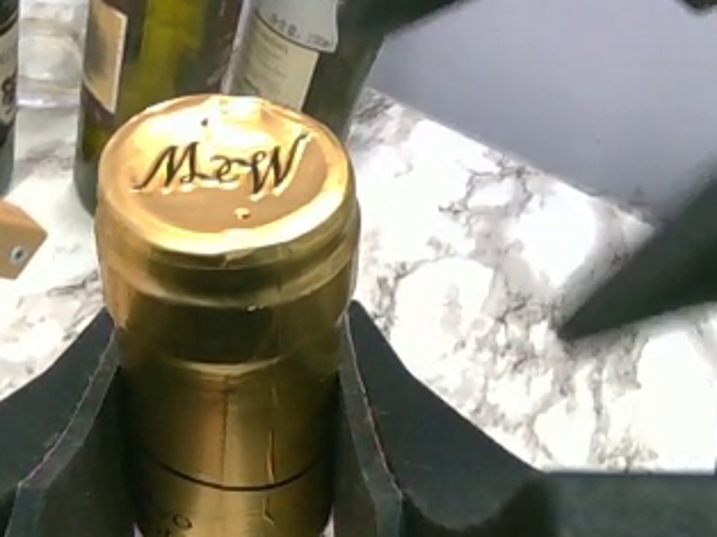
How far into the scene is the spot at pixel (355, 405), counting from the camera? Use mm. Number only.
97
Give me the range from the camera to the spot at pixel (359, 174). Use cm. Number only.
60.4
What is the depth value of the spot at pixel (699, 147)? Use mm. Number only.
671
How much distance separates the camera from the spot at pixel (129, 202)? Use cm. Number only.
8.7
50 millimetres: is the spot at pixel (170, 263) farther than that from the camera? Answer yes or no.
yes
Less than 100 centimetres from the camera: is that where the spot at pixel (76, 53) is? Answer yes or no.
yes
